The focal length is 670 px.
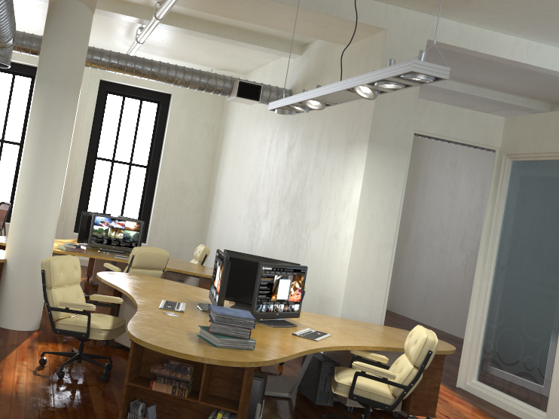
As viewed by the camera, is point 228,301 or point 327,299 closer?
point 228,301

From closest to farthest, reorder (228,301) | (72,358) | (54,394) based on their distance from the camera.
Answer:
(54,394)
(72,358)
(228,301)

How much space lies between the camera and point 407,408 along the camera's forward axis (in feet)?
21.8

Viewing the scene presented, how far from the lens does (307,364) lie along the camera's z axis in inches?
262

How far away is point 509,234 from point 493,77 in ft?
11.6

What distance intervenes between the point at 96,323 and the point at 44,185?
2092 mm

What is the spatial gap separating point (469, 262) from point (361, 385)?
345 inches

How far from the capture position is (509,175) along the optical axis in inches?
341

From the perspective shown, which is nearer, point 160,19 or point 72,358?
point 72,358

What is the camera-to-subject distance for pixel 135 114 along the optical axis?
21853 millimetres

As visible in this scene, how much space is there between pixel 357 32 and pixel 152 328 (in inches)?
200

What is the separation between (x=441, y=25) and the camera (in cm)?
842

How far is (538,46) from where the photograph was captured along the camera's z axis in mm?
8915

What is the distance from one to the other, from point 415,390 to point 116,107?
17.0 metres

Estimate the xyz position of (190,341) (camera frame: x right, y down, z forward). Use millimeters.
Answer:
(-635, 939, 4762)

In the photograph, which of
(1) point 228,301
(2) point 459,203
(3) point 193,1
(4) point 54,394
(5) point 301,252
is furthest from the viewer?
(2) point 459,203

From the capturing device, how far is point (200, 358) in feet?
14.2

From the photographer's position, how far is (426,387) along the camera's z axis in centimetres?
666

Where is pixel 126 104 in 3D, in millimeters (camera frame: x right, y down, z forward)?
(-5048, -3485, 21616)

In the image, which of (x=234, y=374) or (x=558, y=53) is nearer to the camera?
(x=234, y=374)

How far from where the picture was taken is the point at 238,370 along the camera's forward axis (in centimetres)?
482

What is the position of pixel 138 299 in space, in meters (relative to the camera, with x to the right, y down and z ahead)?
(-1.31, 0.84, 6.13)

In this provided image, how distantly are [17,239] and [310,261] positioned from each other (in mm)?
3885
